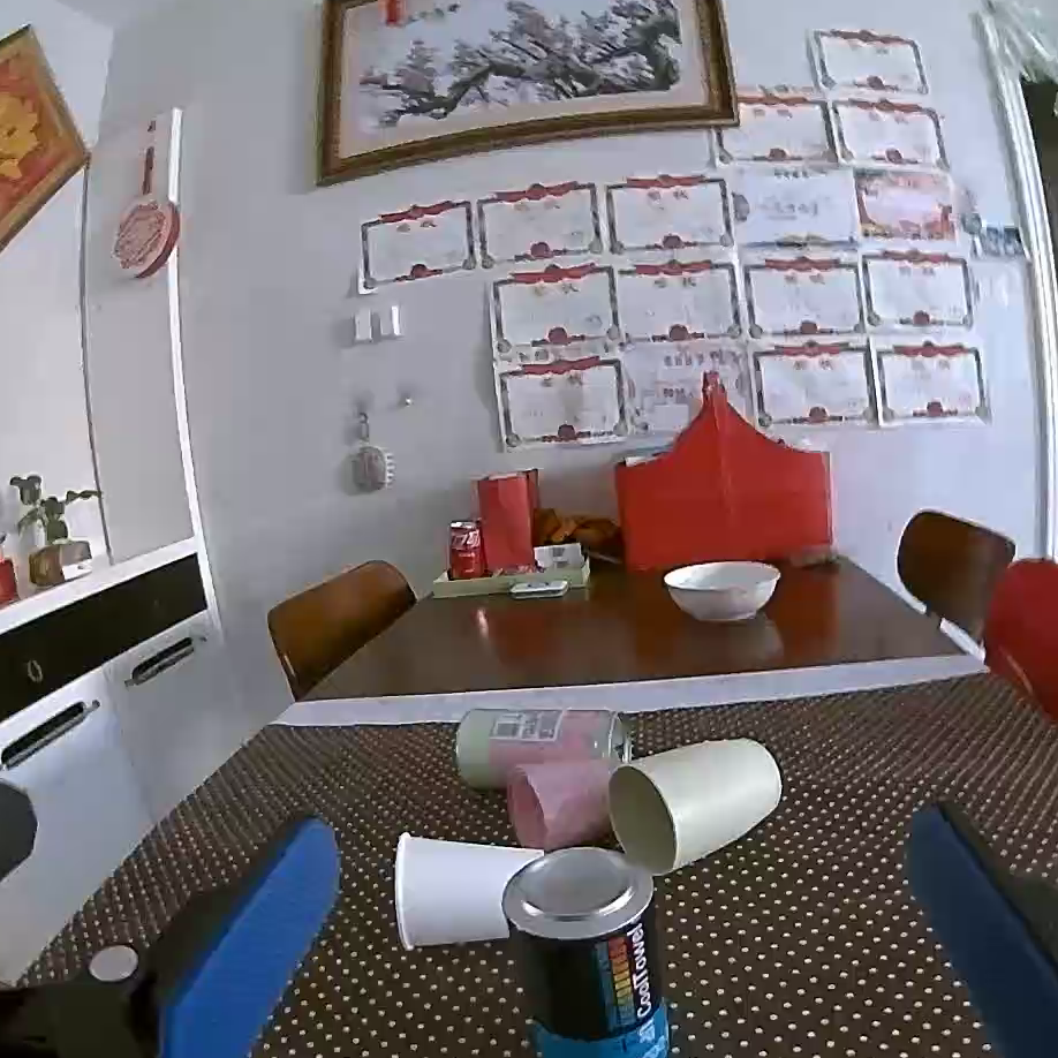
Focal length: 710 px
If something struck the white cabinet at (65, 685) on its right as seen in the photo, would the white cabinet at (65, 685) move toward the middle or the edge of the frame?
the edge

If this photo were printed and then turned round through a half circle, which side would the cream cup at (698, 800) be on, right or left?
left

